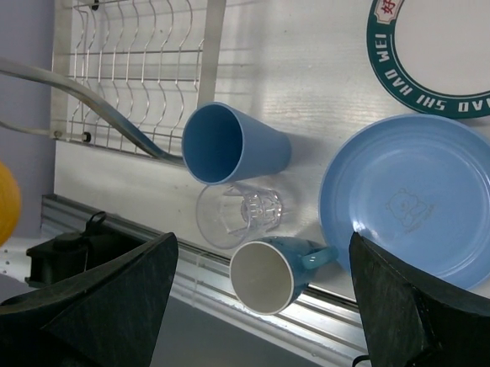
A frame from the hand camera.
Question: Rotating the image by a half turn, which half holds the blue plate located at 417,183, right or left? Return JSON.
Answer: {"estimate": "left"}

Question: Say the yellow bowl located at 9,199 is blown leftward. Does it drift toward the edge or the middle of the image? Return JSON.
Answer: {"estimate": "the edge"}

Question: Is a left pan the correct fix for the blue plate located at 417,183 being off-centre? Return JSON.
Answer: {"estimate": "no"}

